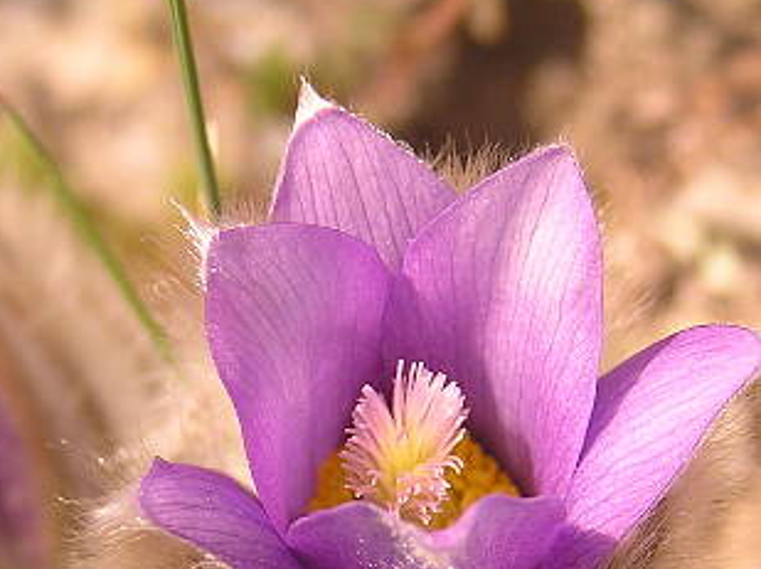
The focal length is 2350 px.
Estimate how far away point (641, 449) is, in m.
0.143
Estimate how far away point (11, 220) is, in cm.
19.6
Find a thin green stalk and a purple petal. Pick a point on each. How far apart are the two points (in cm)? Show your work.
Thin green stalk: at (89, 230), depth: about 18.1 cm
Purple petal: at (513, 314), depth: about 15.1 cm
Gap in the image plane: about 3.1 cm
Depth gap = 18.1 - 15.1 = 3.0 cm
Distance = sqrt(gap in the image plane^2 + depth gap^2) = sqrt(3.1^2 + 3.0^2) = 4.3 cm
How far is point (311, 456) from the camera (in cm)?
15.4
